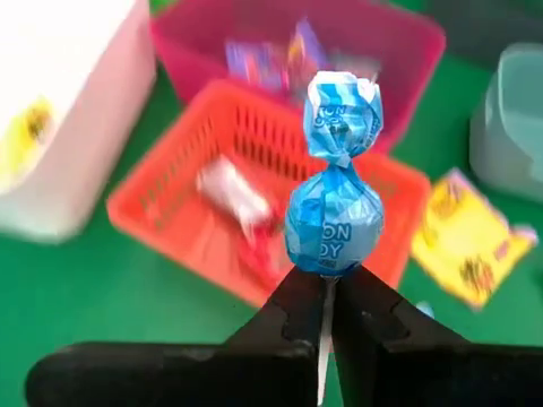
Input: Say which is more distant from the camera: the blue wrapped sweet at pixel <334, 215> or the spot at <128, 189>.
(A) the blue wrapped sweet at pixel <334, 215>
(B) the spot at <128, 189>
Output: (B)
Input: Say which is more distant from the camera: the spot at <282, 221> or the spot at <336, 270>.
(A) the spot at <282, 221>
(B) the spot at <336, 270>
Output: (A)
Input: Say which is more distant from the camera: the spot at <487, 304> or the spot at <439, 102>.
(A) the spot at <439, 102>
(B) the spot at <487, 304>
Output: (A)
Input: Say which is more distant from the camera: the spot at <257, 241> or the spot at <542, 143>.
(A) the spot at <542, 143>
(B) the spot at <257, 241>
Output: (A)
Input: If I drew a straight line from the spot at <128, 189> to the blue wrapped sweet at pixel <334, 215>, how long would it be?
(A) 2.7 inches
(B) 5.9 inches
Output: (B)
